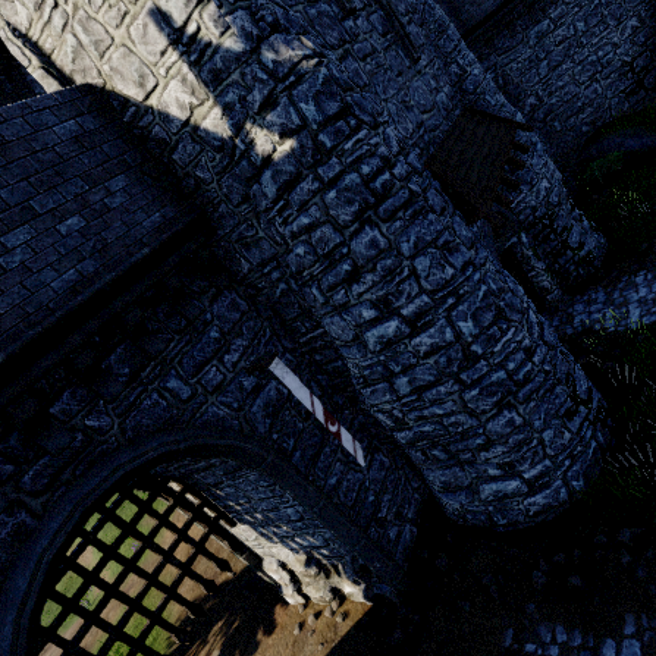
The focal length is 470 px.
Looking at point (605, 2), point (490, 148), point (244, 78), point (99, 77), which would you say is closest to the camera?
point (244, 78)

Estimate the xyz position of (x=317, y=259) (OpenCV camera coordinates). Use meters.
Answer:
(-0.14, -1.16, 8.28)

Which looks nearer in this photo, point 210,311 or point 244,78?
point 244,78

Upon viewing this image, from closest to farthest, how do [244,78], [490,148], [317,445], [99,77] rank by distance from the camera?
[244,78] → [99,77] → [317,445] → [490,148]

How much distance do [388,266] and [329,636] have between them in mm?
8885

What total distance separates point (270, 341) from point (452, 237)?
4207mm

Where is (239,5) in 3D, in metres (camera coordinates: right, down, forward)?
(-1.20, -4.57, 7.21)

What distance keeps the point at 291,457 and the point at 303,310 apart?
2928 mm

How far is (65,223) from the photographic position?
7.28 meters

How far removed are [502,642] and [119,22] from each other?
1172cm

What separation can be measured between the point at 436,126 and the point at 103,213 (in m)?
7.67

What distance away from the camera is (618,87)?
20.0 metres

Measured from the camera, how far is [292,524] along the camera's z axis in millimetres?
10189

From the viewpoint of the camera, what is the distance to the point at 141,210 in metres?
8.24

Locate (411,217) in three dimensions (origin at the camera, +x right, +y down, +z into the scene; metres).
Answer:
(1.41, -1.79, 7.78)

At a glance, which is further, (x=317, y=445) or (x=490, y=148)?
(x=490, y=148)

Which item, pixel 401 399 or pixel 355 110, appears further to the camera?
pixel 401 399

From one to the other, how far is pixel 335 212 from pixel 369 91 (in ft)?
10.5

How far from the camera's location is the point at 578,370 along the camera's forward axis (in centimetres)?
945

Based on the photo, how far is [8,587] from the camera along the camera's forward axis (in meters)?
5.64

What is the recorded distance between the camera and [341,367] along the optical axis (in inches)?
404

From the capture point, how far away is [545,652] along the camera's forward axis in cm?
701

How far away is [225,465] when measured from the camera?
9416 millimetres
